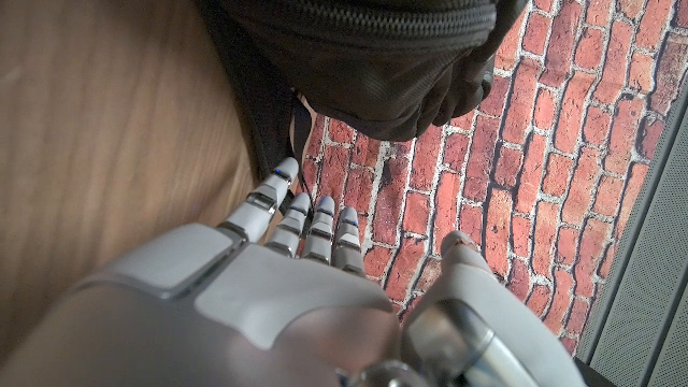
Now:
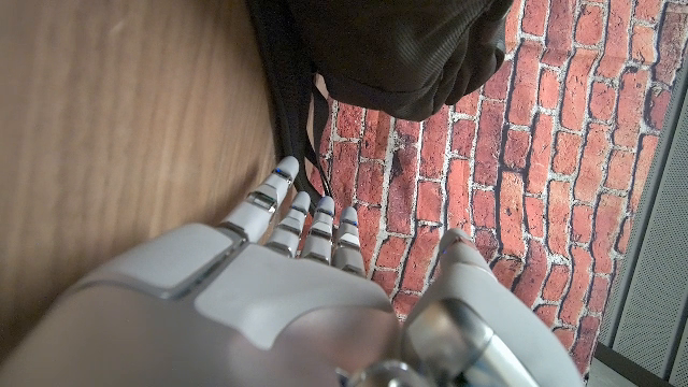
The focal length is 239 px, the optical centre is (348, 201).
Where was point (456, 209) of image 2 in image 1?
[443, 222]
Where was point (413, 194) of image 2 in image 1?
[401, 204]
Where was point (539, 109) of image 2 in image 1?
[533, 128]
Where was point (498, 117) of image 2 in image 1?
[492, 134]
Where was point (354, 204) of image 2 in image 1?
[341, 210]
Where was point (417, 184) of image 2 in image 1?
[406, 195]
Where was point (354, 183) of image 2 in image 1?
[342, 189]
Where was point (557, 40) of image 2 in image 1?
[556, 61]
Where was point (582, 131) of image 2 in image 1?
[574, 154]
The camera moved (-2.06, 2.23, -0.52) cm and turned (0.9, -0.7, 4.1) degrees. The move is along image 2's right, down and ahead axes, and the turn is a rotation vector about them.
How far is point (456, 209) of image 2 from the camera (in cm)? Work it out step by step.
Same point in image 1: (443, 222)
Lens distortion: small
Corrected for the turn = (443, 222) rotated by (-0.9, 0.7, -4.1) degrees = (448, 219)
Parallax in y = 219 - 209 = 10 px
Pixels from centre = 219 - 201 = 18 px
Depth = (focal length * move down - pixels from centre * move ahead) / parallax = (239 * 2.23 - 18 * (-0.52)) / 10 = (532.97 - (-9.36)) / 10 = 542.33 / 10 = 54.2 cm
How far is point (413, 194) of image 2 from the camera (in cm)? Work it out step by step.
Same point in image 1: (401, 204)
Lens distortion: small
Corrected for the turn = (401, 204) rotated by (-0.9, 0.7, -4.1) degrees = (404, 204)
Parallax in y = 204 - 194 = 10 px
Pixels from centre = 204 - 201 = 3 px
Depth = (focal length * move down - pixels from centre * move ahead) / parallax = (239 * 2.23 - 3 * (-0.52)) / 10 = (532.97 - (-1.56)) / 10 = 534.53 / 10 = 53.5 cm
